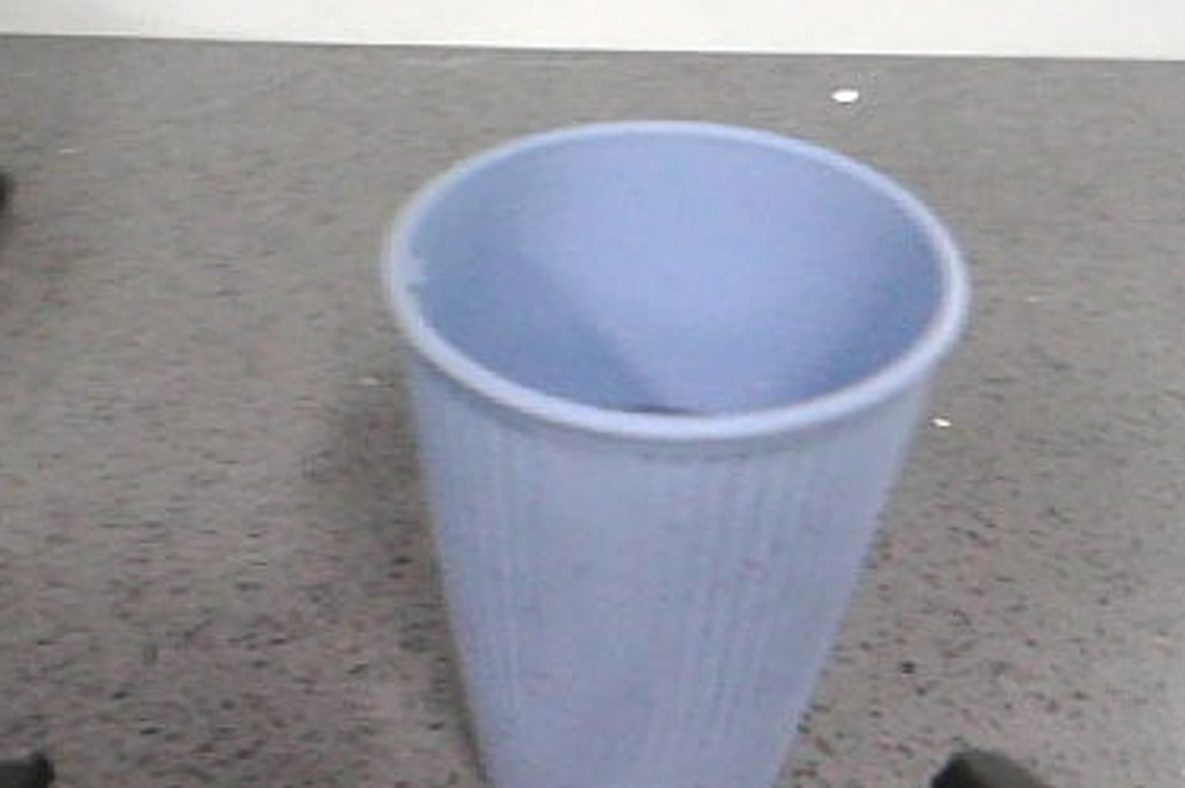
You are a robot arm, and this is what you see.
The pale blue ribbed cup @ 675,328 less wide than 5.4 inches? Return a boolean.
true
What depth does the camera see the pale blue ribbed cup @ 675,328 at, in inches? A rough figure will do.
about 11 inches
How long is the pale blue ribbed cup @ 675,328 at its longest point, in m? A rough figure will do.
about 0.11 meters
